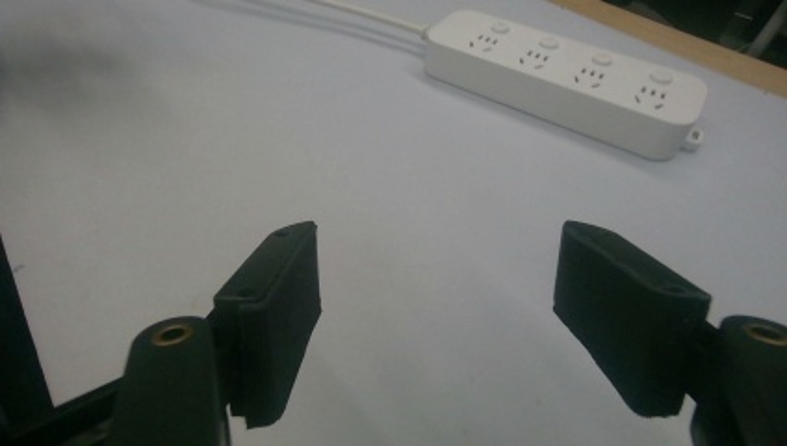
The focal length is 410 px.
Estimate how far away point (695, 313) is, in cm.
6.7
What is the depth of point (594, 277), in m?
0.085
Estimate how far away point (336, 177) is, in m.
0.259
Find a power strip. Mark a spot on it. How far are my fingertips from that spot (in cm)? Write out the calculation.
Where the fingertips would meet: at (424, 246), depth ≈ 11.2 cm
Power strip: at (565, 82), depth ≈ 27.6 cm
Forward = object depth − fingertip depth = 27.6 − 11.2 = 16.4 cm
Right of the fingertips ≈ 10.9 cm
Down from the fingertips ≈ -10.2 cm
Total distance = √(forward² + right² + down²) = √(16.4² + 10.9² + (-10.2)²) = 22.2 cm
